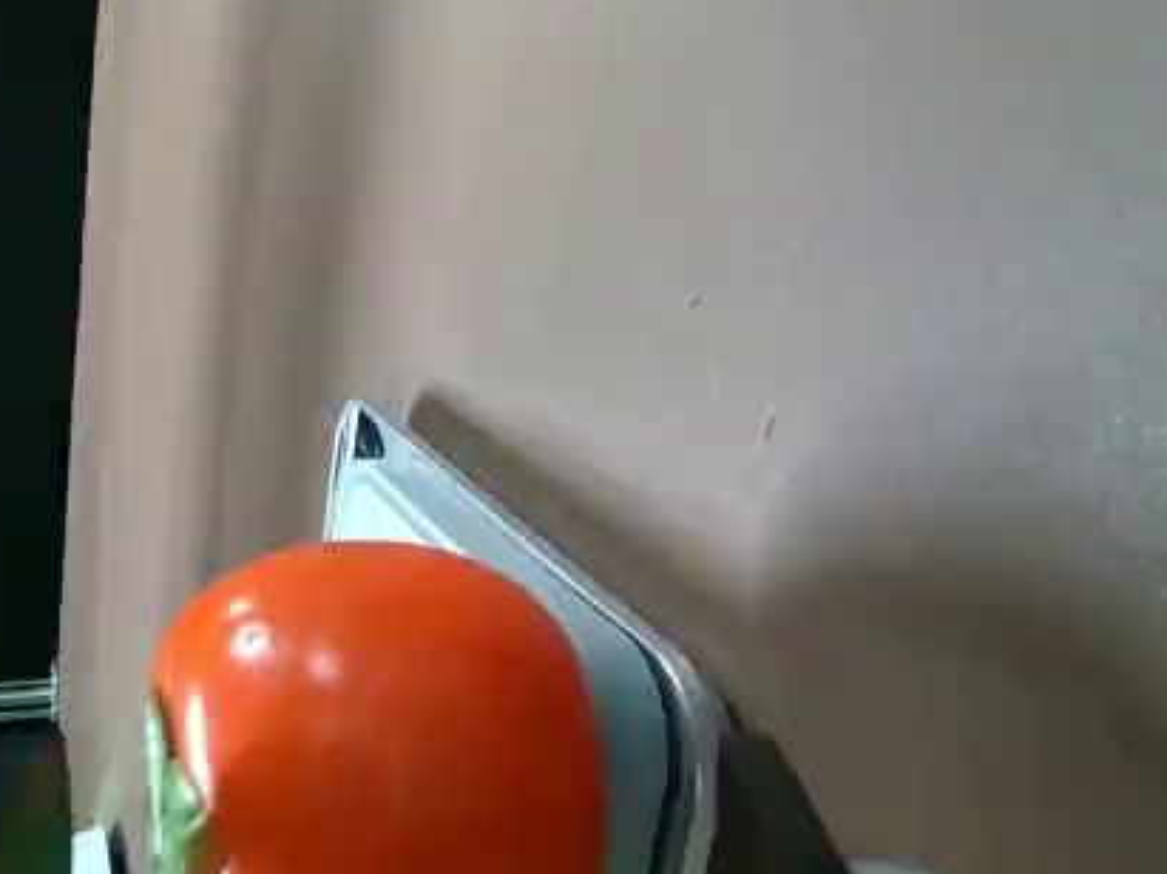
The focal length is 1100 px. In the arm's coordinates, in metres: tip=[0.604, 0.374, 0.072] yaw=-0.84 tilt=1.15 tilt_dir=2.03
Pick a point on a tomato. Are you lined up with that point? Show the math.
Tomato: at (373, 798)
Spot straight below the gripper: (400, 744)
Gap right in the image ≈ 0.012 m (as if seen from straight overhead; perspective puts the point's pixel left of the landing spot)
Gap up in the image ≈ -0.004 m
Image right, in the arm's axes = (cos(yaw), sin(yaw)) = (cos(-0.84), sin(-0.84)) = (0.667, -0.745)
Image up, in the arm's axes = (-sin(yaw), cos(yaw)) = (0.745, 0.667)
Move = gap right × image right + gap up × image up = 0.012 × (0.667, -0.745) + (-0.004) × (0.745, 0.667) = (0.005, -0.012) m
New position = tip + move = (0.604, 0.374) + (0.005, -0.012) = (0.609, 0.362) m
Distance to move = √(0.005² + (-0.012)²) = 0.013 m
Lined up (within 0.02 m)? 0.013 < 0.02, so yes
